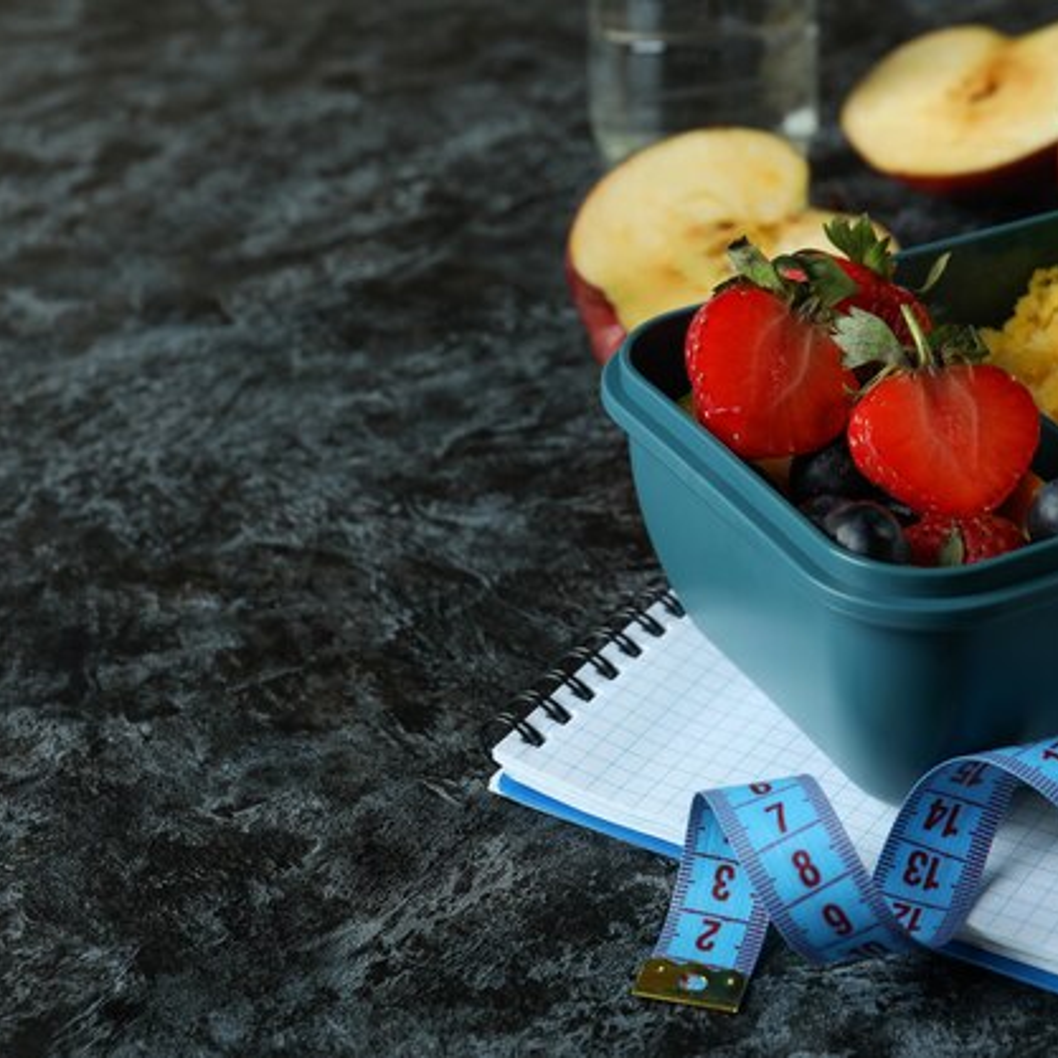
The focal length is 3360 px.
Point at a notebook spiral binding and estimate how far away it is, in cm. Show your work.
Pixel: (589, 660)
Edges: (511, 731), (671, 589)
Apparent size = √((671 − 511)² + (731 − 589)²) = 214 px
Physical size ≈ 4.1 cm
Depth = focal length × physical size / apparent size = 3360 × 4.1 / 214 = 64.4 cm
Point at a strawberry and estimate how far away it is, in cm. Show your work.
Pixel: (770, 356)
Edges: (767, 457), (780, 257)
Apparent size = √((780 − 767)² + (457 − 257)²) = 200 px
Physical size ≈ 3.6 cm
Depth = focal length × physical size / apparent size = 3360 × 3.6 / 200 = 60.5 cm
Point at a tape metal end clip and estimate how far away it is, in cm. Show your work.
Pixel: (691, 985)
Edges: (638, 978), (742, 993)
Apparent size = √((742 − 638)² + (993 − 978)²) = 105 px
Physical size ≈ 1.8 cm
Depth = focal length × physical size / apparent size = 3360 × 1.8 / 105 = 57.6 cm
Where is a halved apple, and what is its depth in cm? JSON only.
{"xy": [975, 102], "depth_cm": 86.4}
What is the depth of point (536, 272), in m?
0.833
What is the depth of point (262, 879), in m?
0.601
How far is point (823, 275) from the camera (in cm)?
60.5
